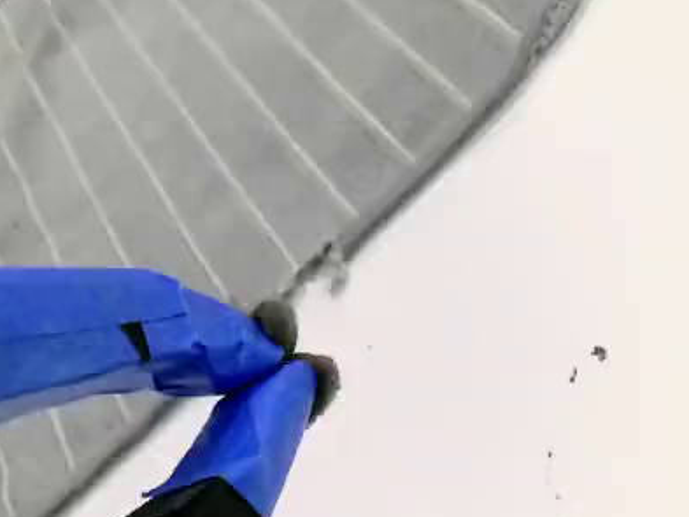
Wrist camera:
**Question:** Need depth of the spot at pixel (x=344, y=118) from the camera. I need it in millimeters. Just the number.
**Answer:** 277

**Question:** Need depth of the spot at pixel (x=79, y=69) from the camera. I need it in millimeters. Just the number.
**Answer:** 374

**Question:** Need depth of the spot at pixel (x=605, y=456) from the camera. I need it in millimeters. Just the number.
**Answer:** 187

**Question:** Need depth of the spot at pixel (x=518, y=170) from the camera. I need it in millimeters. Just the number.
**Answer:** 233

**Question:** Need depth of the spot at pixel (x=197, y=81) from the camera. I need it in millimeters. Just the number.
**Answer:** 327

